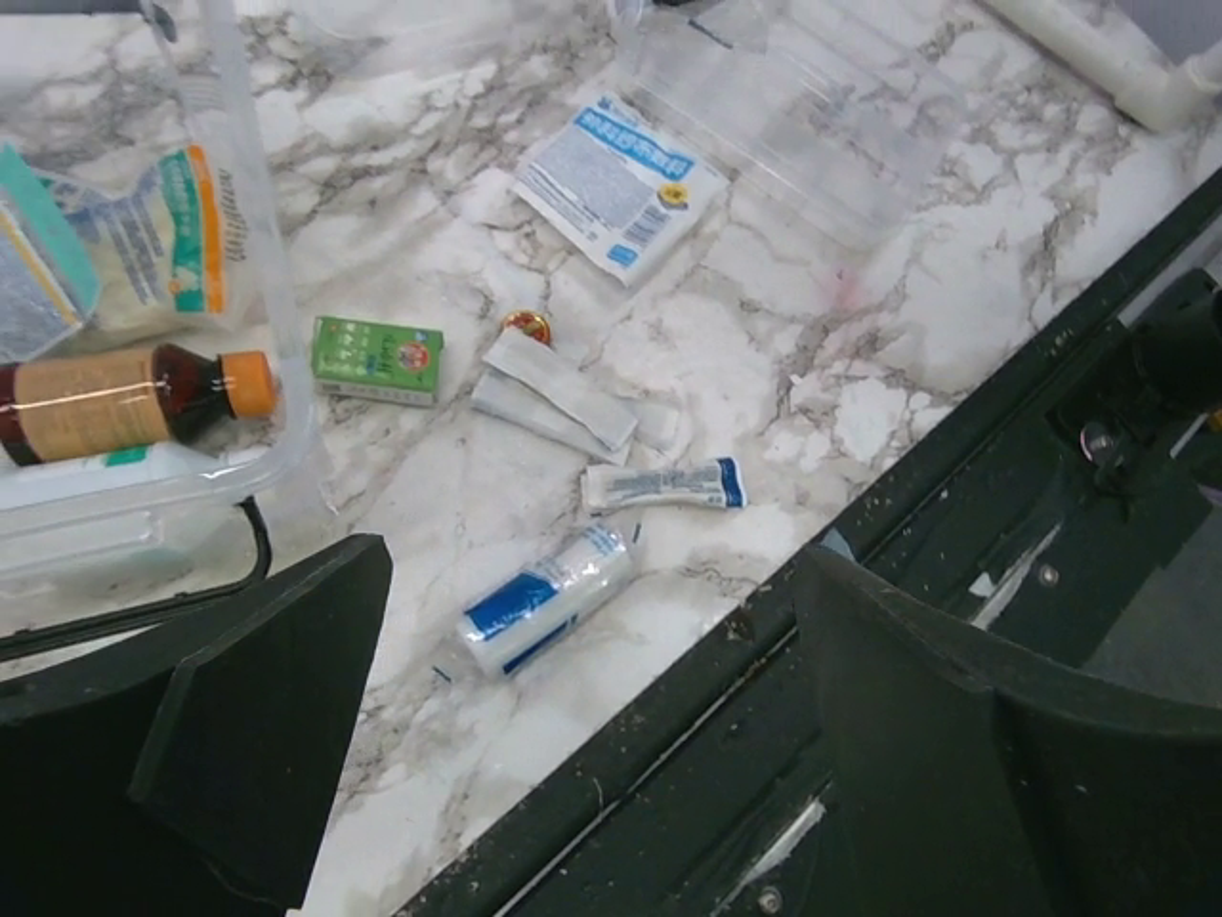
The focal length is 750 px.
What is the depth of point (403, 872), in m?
0.31
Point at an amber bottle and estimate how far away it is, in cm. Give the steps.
Position in the image: (107, 402)
Opposite edges: (128, 349), (142, 444)
Size in pixels = sqrt((142 - 128)^2 + (444 - 349)^2) = 96 px
True size ≈ 3.9 cm
Distance from the camera = focal length * true size / size in pixels = 750 * 3.9 / 96 = 30.5 cm
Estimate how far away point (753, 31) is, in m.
0.51
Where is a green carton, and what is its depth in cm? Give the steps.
Position in the image: (375, 362)
Opposite edges: (371, 397), (381, 323)
Size in pixels = sqrt((381 - 371)^2 + (397 - 323)^2) = 75 px
True size ≈ 3.6 cm
Distance from the camera = focal length * true size / size in pixels = 750 * 3.6 / 75 = 36.0 cm
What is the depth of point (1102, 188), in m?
0.54
